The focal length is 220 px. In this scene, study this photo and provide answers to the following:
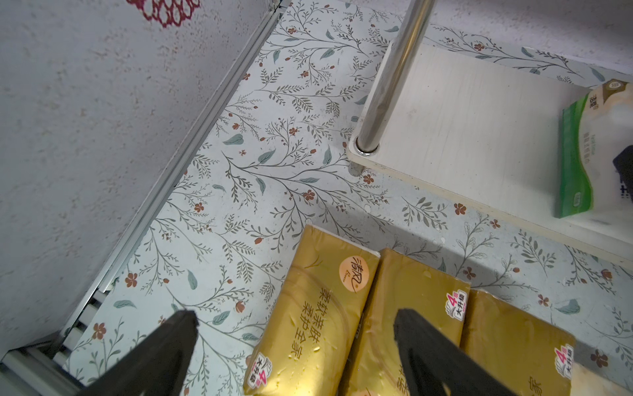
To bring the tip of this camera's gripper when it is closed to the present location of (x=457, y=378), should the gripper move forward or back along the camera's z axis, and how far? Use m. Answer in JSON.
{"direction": "back", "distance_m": 0.033}

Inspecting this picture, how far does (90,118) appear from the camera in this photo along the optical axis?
10.43 inches

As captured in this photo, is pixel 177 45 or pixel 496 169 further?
pixel 177 45

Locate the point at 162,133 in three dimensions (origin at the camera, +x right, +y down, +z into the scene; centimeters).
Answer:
(-22.7, -9.5, 36.5)

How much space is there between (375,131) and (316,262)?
0.459 ft

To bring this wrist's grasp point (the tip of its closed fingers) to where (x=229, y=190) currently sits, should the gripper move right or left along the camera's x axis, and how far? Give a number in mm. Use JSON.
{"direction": "left", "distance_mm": 107}

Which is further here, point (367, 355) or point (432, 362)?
point (367, 355)

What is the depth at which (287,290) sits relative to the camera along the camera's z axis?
0.699 feet

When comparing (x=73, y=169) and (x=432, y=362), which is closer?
(x=432, y=362)

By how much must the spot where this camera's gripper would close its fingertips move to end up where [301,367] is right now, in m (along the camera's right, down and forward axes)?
(0.000, 0.087, 0.094)

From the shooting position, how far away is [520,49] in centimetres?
39.0

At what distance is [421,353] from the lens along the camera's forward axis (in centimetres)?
8.0

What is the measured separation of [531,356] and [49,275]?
519 millimetres

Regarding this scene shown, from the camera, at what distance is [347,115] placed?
1.183ft

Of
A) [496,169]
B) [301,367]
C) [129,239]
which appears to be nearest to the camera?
[301,367]

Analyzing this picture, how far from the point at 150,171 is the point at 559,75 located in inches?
27.15

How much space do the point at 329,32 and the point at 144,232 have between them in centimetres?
45.1

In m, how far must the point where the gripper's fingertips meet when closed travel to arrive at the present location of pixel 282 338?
0.124

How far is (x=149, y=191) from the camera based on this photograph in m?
0.374

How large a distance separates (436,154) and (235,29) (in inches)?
17.16

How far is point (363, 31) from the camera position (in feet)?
1.373

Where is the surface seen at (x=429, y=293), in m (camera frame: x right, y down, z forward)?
(0.120, 0.086, 0.207)

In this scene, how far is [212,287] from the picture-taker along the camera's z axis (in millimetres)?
289

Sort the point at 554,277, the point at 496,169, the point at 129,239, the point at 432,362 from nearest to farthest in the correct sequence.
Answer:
the point at 432,362, the point at 496,169, the point at 554,277, the point at 129,239

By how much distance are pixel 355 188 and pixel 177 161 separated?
0.988 ft

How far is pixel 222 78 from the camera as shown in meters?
0.450

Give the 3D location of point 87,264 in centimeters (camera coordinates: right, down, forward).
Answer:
(-30.6, 9.2, 31.9)
